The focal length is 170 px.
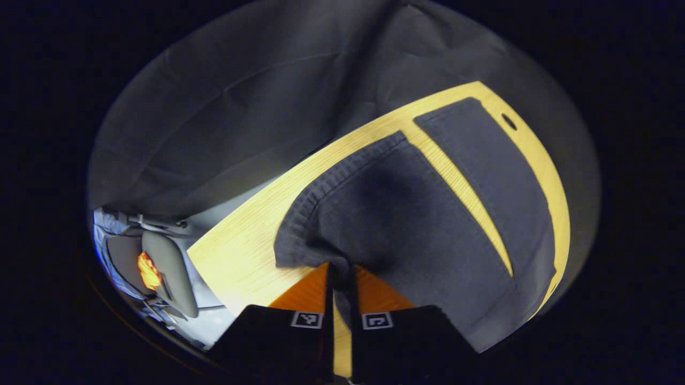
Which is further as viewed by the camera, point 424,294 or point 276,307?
point 424,294

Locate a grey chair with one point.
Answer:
(168, 267)

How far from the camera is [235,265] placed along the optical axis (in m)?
0.150

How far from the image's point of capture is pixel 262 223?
161mm

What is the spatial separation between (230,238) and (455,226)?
0.248 m

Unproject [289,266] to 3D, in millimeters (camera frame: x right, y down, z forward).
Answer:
(-50, 77, 146)

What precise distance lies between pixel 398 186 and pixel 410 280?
0.360 feet

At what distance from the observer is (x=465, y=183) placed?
0.172 m

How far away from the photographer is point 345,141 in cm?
18.5

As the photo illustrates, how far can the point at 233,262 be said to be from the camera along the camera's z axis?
0.493ft

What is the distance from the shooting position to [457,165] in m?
0.178

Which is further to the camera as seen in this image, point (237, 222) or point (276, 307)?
point (237, 222)

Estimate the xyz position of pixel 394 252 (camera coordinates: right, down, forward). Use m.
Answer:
(0.050, 0.061, 0.148)

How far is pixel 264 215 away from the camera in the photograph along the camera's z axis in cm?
16.3

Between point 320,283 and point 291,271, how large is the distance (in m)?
0.068

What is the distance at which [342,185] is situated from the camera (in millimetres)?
167

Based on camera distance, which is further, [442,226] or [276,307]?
[442,226]

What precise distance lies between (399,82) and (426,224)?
1.271ft
